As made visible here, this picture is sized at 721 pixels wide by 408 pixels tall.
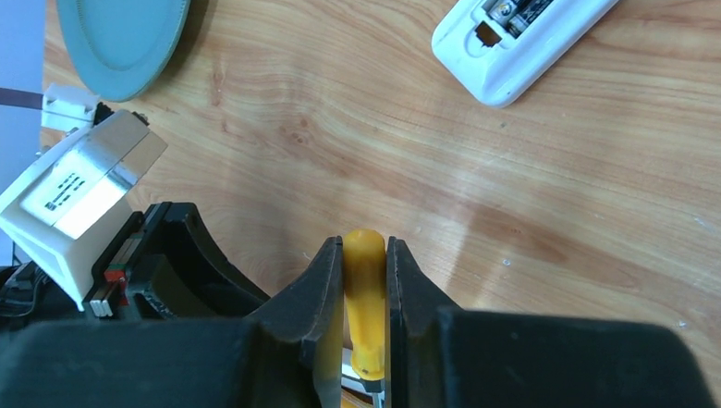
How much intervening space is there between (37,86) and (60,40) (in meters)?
0.105

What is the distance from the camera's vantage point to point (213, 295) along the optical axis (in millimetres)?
217

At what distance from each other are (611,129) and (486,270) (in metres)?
0.083

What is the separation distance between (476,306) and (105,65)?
0.372 metres

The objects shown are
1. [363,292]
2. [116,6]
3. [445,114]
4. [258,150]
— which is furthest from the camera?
[116,6]

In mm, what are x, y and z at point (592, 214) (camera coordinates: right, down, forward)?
(99, 4, 167)

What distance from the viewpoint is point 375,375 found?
0.168 m

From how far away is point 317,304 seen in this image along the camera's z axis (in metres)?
0.086

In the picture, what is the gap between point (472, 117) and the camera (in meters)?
0.192

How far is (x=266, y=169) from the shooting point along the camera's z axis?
0.896ft

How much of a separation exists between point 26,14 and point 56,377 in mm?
617

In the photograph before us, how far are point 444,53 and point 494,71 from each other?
0.025 meters

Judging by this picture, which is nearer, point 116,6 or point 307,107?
point 307,107

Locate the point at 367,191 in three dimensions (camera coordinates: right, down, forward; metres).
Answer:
(0.004, -0.007, 0.229)

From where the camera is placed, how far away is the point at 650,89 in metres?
0.152

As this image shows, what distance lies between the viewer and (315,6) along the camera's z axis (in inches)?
9.37

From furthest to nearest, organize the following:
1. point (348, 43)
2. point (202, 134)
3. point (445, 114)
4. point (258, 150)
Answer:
point (202, 134) > point (258, 150) > point (348, 43) > point (445, 114)

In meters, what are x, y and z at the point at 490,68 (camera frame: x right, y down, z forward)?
(0.054, -0.057, 0.165)

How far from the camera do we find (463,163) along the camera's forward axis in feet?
0.644

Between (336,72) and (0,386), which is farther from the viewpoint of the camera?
(336,72)

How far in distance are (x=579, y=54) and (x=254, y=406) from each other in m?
0.181

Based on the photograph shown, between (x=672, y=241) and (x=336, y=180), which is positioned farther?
(x=336, y=180)

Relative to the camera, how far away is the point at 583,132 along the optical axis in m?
0.166
